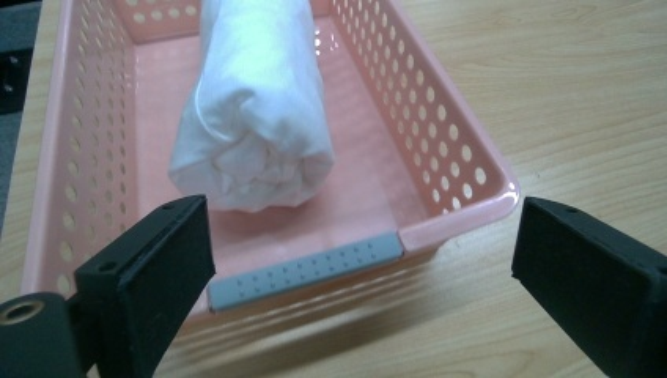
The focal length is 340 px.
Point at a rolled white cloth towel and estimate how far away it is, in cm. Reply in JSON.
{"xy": [257, 118], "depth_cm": 16.2}
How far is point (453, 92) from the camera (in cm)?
19.2
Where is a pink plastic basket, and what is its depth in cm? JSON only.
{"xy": [439, 148], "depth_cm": 21.5}
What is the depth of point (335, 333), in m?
0.20
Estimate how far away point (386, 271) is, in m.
0.22
